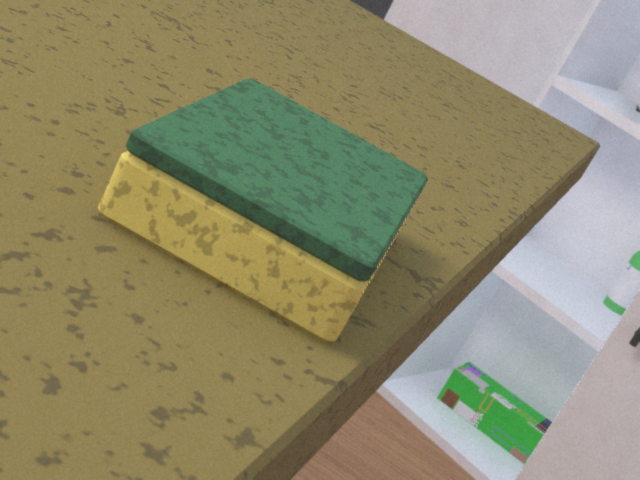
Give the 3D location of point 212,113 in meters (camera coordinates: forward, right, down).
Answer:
(0.325, -0.031, -0.037)

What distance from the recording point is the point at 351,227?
294 millimetres

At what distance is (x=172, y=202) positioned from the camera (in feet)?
0.930

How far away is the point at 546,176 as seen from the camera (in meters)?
0.600

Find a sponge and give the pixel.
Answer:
(265, 202)

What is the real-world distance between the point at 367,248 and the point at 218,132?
0.192 feet

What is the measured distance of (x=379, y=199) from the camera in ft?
1.074

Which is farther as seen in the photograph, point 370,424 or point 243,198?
point 370,424

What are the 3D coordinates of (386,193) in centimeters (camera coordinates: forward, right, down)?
(33.6, 2.0, -1.4)

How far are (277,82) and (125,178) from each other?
0.756 feet

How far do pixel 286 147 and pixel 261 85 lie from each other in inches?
2.24

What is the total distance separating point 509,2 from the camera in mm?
1653

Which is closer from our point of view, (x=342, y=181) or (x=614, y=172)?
(x=342, y=181)

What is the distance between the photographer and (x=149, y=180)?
283mm

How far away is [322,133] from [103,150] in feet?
0.236

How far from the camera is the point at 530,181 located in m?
0.570

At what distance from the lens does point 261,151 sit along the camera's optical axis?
1.034 feet
